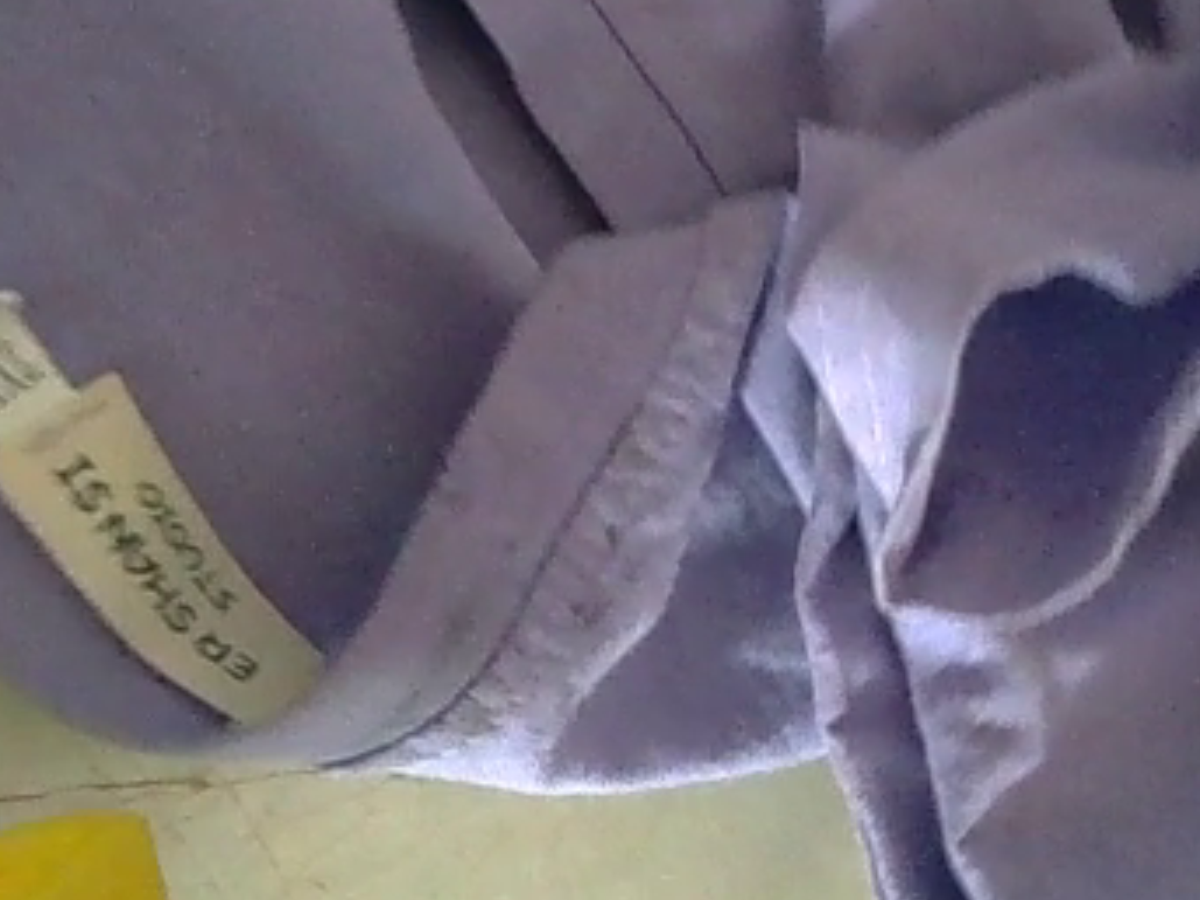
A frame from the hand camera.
The small label seen at (x=92, y=481) — how long is it? Measure in cm. Format: JSON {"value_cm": 3.9}
Is the small label seen at (x=92, y=481) small enough across to fit a 3 cm opening? Format: JSON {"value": true}
Find the depth of the small label seen at (x=92, y=481). Measure in cm. Format: JSON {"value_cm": 13.7}
What's the distance from my viewpoint to the cloth seen at (x=939, y=159)? Measure in cm. Format: JSON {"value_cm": 15.3}
